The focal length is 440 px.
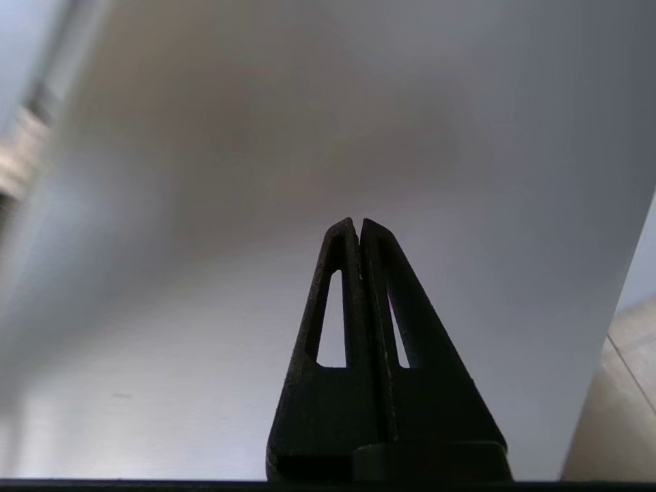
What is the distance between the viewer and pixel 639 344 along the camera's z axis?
981mm

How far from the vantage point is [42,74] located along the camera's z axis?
38.9cm

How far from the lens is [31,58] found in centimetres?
37.6

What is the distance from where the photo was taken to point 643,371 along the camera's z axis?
96.0 cm
